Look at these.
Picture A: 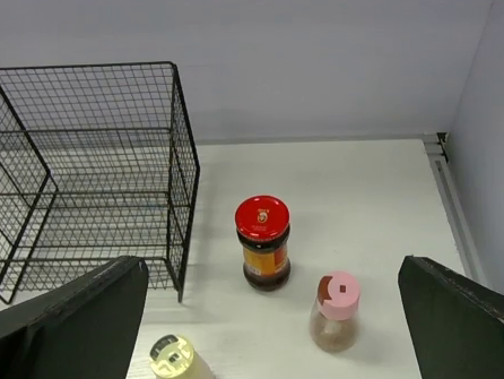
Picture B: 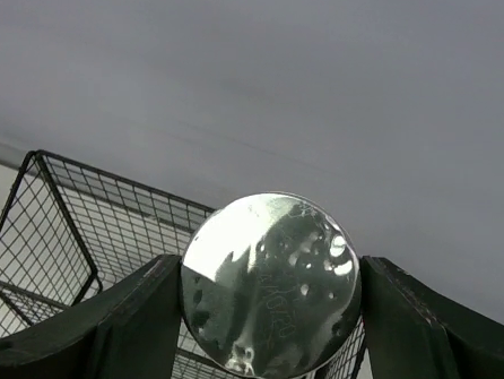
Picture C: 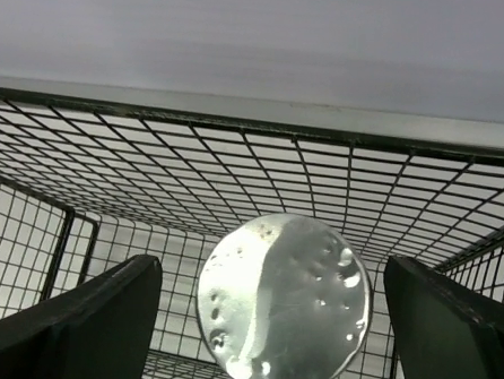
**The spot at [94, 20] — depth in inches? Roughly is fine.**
12

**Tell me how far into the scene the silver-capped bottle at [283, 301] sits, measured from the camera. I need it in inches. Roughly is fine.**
5

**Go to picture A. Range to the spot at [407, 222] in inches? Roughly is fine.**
27

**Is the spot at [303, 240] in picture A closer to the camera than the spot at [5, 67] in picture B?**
no

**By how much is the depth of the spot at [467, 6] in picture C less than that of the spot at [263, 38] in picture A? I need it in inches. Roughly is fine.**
18

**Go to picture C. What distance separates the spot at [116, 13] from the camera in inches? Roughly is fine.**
12

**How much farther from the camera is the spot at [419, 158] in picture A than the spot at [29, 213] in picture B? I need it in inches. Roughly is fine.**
9

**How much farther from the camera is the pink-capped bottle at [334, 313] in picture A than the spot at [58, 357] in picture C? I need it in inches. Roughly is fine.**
16

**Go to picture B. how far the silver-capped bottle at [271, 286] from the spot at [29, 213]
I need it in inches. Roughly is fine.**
20

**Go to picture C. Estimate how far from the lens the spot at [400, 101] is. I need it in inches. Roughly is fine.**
13

